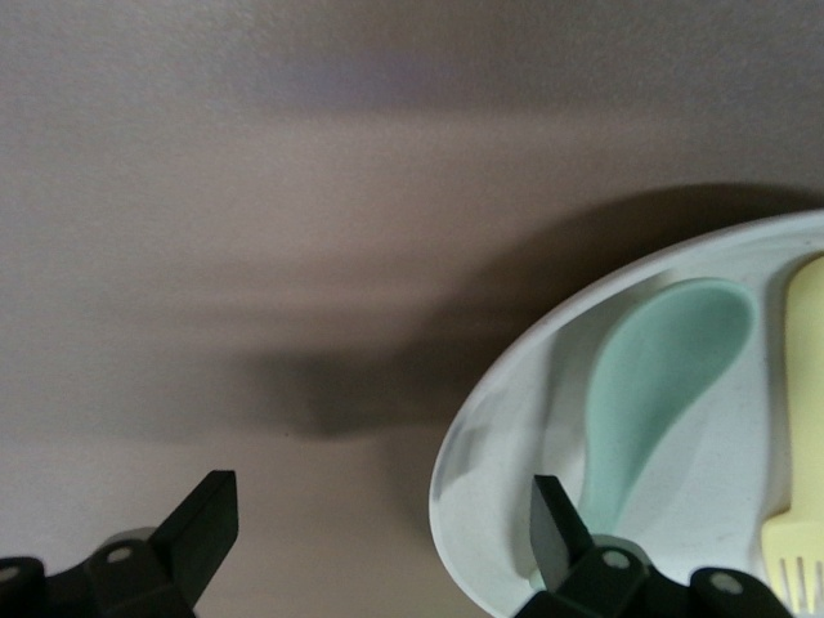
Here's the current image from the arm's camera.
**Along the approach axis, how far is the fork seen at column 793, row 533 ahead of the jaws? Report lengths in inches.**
0.9 in more.

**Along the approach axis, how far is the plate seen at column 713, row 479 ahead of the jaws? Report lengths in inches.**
0.6 in more.

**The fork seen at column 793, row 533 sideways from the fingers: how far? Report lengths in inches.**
6.0 in right.

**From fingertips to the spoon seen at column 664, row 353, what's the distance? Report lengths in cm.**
That's about 9.8 cm.

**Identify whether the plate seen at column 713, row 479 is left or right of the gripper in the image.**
From what I can see, right.

